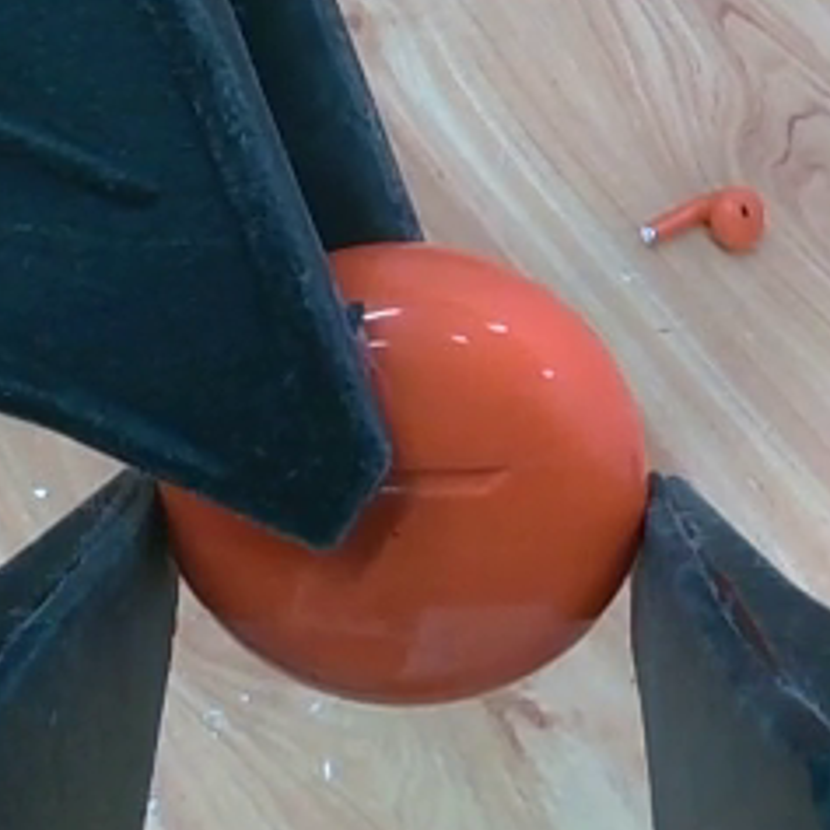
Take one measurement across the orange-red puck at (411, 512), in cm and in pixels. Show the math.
Actual size: about 4.7 cm
Edges: (293, 675), (563, 304)
Size in the image = sqrt((563 - 293)^2 + (675 - 304)^2) = 459 px
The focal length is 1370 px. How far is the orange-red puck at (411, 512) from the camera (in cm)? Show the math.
Depth = focal length * actual size / size in the image = 1370 * 4.7 / 459 = 14.0 cm
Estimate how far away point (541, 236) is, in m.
0.368
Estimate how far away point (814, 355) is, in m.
0.359
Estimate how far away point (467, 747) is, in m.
0.313
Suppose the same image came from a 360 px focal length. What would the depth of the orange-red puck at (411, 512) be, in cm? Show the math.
Depth = focal length * actual size / size in the image = 360 * 4.7 / 459 = 3.7 cm
